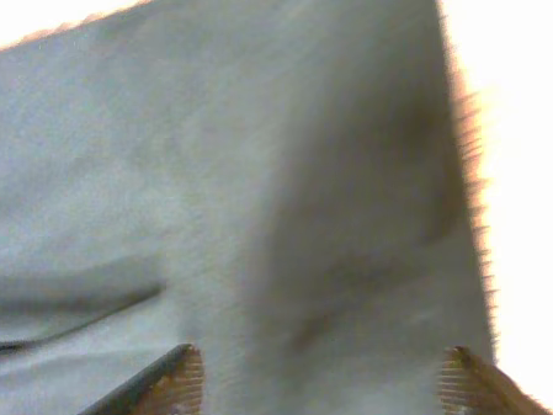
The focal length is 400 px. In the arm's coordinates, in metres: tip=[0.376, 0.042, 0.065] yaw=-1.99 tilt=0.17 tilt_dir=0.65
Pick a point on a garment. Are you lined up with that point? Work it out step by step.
Garment: pixel (191, 190)
Spot straight below the gripper: (344, 259)
Gap right in the picture ≈ -0.061 m
Gap up in the picture ≈ 0.023 m
Picture right, in the arm's axes = (cos(yaw), sin(yaw)) = (cos(-1.99), sin(-1.99)) = (-0.407, -0.913)
Picture up, in the arm's axes = (-sin(yaw), cos(yaw)) = (0.913, -0.407)
Move = gap right × picture right + gap up × picture up = -0.061 × (-0.407, -0.913) + 0.023 × (0.913, -0.407) = (0.046, 0.046) m
Target = tip + move = (0.376, 0.042) + (0.046, 0.046) = (0.422, 0.088) m
Length of the move = √(0.046² + 0.046²) = 0.065 m
Lined up (within 0.02 m)? 0.065 ≥ 0.02, so no
